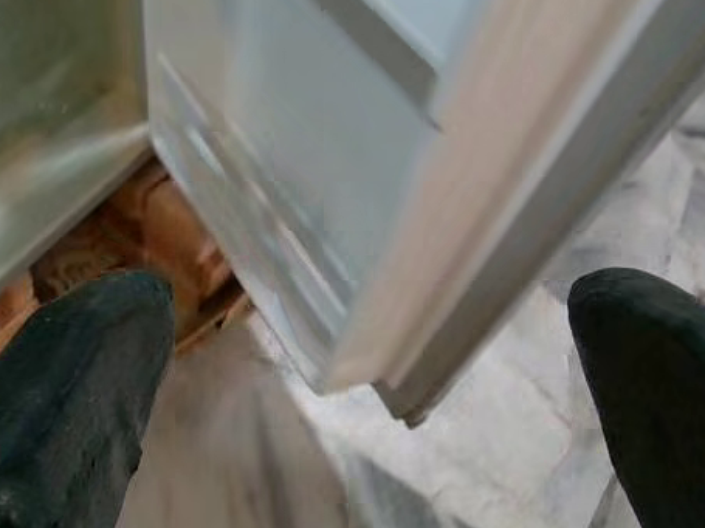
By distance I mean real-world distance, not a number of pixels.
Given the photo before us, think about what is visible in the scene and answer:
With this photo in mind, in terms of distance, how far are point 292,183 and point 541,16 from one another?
255 mm

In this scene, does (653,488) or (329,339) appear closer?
(653,488)

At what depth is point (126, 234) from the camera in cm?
86.5

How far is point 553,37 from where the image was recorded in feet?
0.960

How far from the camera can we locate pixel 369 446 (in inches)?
34.34

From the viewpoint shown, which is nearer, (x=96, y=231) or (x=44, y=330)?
(x=44, y=330)

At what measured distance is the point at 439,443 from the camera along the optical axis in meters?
0.901

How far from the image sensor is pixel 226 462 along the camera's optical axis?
31.91 inches

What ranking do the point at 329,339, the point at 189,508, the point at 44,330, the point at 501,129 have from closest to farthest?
the point at 44,330 → the point at 501,129 → the point at 329,339 → the point at 189,508

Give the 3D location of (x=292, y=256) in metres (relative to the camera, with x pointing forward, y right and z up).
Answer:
(0.526, -0.051, 0.007)

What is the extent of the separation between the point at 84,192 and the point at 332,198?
38.0 cm

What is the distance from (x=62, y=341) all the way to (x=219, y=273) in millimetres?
797

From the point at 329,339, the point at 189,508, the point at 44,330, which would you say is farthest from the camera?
the point at 189,508

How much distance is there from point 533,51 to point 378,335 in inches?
10.13

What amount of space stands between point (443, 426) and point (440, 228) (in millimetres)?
585

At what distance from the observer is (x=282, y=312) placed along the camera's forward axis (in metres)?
0.572

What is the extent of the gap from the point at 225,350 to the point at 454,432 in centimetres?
34.8

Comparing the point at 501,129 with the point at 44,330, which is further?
the point at 501,129

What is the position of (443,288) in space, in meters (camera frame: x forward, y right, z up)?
(0.450, 0.064, -0.017)

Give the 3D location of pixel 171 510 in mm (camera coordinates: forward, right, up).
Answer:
(762, -221, -299)

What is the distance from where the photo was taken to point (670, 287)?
87 mm

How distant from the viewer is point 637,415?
85 mm

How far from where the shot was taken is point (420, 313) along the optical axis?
0.475 m
